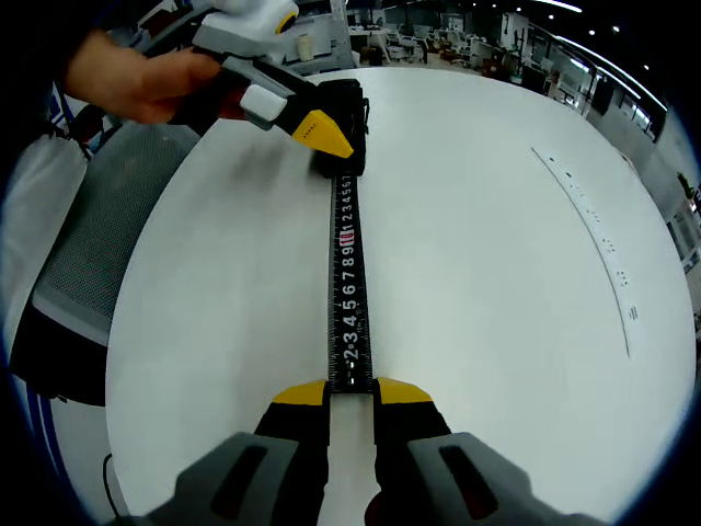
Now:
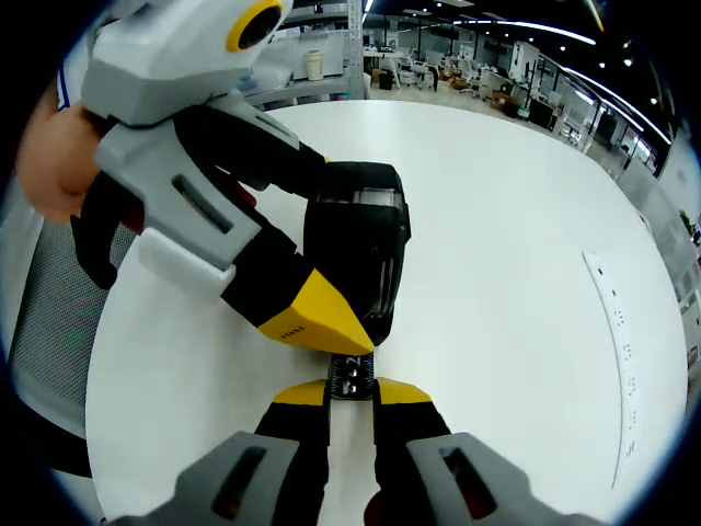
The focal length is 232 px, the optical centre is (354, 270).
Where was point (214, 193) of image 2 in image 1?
[275, 82]
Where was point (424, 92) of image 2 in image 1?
[414, 65]
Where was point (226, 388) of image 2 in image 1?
[257, 219]
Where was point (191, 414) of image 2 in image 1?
[225, 246]
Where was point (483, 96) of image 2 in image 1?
[474, 66]
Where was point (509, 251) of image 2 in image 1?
[457, 138]
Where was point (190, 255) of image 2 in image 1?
[269, 93]
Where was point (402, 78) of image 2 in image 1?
[392, 53]
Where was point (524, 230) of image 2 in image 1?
[472, 130]
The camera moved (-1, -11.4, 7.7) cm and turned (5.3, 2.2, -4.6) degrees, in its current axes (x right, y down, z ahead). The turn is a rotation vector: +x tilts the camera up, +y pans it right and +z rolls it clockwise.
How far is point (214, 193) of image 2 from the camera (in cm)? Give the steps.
Match in image 1: (275, 82)
Lens distortion: too large to triangulate
Depth by eye ≈ 6.2 cm
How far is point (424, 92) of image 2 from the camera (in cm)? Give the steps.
Match in image 1: (414, 65)
Lens distortion: too large to triangulate
Depth by eye ≈ 300.8 cm
